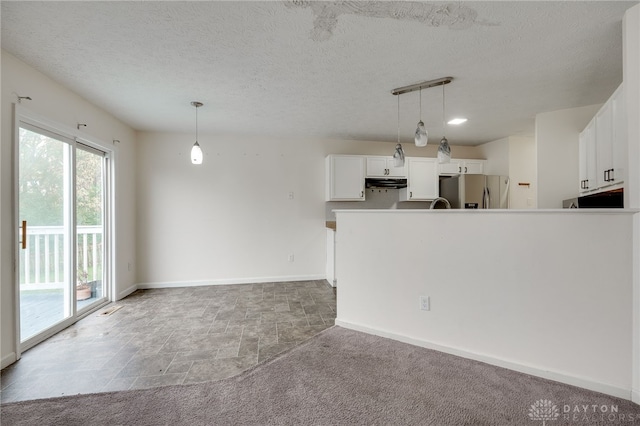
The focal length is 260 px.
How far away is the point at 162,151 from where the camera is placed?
4.38m

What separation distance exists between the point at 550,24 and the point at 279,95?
2.35m

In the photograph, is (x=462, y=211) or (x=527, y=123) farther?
(x=527, y=123)

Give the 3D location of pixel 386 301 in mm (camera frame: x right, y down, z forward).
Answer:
(659, 877, 2596)

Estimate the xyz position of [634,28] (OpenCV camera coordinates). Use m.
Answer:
(2.04, -1.20, 1.70)

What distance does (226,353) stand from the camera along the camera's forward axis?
2352 mm

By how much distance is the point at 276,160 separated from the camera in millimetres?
4727

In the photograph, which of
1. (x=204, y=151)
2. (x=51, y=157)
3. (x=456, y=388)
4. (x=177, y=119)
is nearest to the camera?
(x=456, y=388)

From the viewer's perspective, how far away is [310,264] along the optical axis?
15.9 feet

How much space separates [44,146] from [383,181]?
4.47 meters

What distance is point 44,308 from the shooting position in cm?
271

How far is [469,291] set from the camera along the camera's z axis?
224 cm

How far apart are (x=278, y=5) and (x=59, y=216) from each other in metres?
3.10

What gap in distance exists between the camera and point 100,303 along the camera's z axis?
351 cm

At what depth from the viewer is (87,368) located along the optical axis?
6.95ft

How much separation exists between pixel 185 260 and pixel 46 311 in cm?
183

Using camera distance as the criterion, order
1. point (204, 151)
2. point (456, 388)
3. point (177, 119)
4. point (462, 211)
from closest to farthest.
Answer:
point (456, 388) → point (462, 211) → point (177, 119) → point (204, 151)

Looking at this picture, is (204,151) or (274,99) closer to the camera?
(274,99)

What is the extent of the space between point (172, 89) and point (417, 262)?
3.06 meters

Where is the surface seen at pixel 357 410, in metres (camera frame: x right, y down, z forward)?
(0.24, 1.24, 1.64)

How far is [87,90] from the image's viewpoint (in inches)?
111

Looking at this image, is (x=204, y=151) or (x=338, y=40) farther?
(x=204, y=151)

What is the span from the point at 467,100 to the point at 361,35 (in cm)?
187
